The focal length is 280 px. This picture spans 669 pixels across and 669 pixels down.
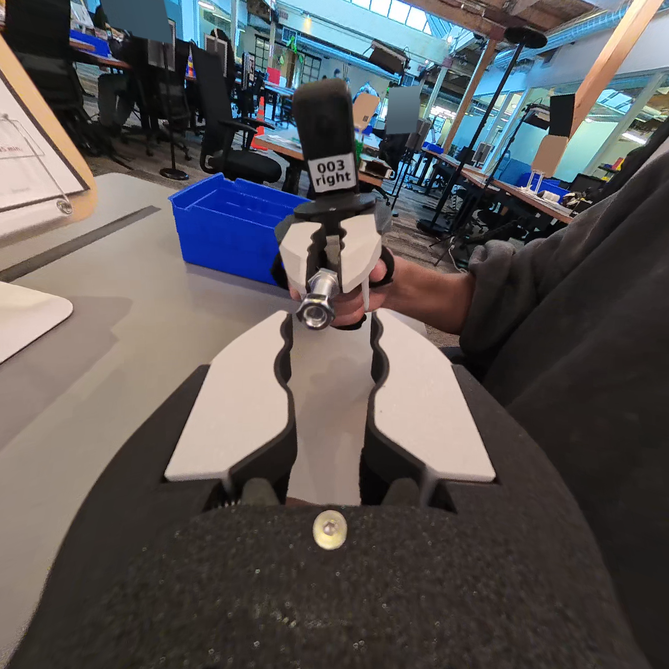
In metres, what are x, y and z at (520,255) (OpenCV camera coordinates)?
(0.269, -0.114, 0.406)

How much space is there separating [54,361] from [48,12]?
9.818ft

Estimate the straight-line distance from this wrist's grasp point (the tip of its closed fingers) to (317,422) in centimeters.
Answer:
20.2

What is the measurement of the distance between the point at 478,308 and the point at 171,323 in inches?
16.67

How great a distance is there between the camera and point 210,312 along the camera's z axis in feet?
1.312

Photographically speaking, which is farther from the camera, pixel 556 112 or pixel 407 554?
pixel 556 112

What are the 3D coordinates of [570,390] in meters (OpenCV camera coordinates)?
(0.236, 0.056, 0.281)

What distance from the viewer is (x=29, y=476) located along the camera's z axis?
210 mm

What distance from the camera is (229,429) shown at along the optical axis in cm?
7.1

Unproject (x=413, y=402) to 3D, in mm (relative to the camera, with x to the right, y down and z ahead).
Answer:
(22, 19, 79)

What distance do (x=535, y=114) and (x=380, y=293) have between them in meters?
2.975

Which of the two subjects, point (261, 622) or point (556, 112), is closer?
point (261, 622)

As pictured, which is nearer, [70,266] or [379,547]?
[379,547]

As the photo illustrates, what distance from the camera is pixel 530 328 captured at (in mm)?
367

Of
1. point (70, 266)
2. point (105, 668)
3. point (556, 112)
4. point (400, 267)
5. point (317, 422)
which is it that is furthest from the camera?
point (556, 112)

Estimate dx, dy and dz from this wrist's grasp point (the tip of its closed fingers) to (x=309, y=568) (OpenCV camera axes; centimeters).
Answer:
(-0.3, 4.7, -9.9)

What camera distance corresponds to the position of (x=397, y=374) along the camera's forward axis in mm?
89

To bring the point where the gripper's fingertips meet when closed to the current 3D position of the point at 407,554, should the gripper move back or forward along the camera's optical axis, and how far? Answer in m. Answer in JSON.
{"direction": "back", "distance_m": 0.097}

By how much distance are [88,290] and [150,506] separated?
1.417ft

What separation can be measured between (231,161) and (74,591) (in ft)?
7.790

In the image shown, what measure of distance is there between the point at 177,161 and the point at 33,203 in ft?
12.197

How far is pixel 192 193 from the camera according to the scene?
0.469 m

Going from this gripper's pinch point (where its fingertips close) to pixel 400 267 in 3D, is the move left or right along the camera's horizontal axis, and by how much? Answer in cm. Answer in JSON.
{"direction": "right", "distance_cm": 8.3}

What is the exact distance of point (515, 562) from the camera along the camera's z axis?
4.5cm

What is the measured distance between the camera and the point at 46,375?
0.270 metres

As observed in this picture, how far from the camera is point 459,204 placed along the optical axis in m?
4.538

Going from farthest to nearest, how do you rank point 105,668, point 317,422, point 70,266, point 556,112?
point 556,112 → point 70,266 → point 317,422 → point 105,668
